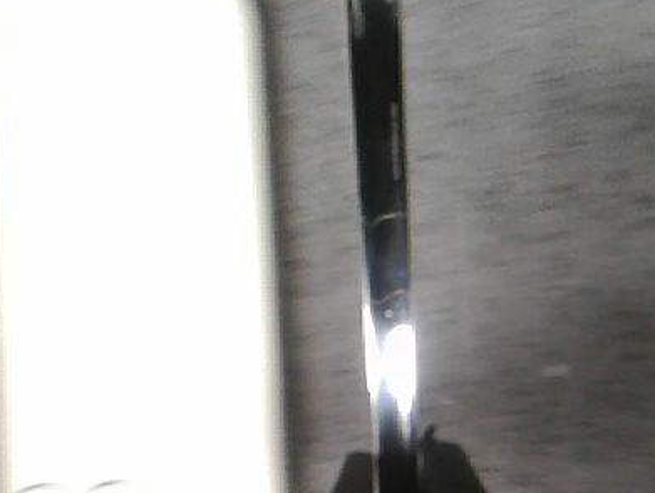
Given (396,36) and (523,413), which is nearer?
(396,36)

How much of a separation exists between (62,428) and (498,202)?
0.459ft

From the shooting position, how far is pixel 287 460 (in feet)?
0.744

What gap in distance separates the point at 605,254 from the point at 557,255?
1.3cm

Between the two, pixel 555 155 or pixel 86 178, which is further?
pixel 86 178

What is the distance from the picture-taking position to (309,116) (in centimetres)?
24.3

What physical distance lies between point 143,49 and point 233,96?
3.4 cm

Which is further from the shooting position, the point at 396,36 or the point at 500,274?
the point at 500,274

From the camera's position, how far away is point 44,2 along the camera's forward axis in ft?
0.868

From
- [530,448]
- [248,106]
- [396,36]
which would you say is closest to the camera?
[396,36]

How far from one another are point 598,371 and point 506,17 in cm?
10.2

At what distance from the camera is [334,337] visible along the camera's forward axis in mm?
230

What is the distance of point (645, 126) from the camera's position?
221mm

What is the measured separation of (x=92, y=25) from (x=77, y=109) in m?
0.026

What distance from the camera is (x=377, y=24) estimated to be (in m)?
0.085

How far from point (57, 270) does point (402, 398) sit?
17.3 cm

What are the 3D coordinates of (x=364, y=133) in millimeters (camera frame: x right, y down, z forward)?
(4, -12, 90)

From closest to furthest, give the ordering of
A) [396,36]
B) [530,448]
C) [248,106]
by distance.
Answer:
[396,36]
[530,448]
[248,106]

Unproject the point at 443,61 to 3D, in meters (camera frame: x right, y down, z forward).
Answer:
(0.033, -0.053, 0.237)

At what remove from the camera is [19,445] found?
0.244 m

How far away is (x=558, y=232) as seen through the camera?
22.2 centimetres

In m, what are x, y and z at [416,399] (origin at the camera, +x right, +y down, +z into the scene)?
(0.024, 0.042, 0.222)

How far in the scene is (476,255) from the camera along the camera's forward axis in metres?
0.225
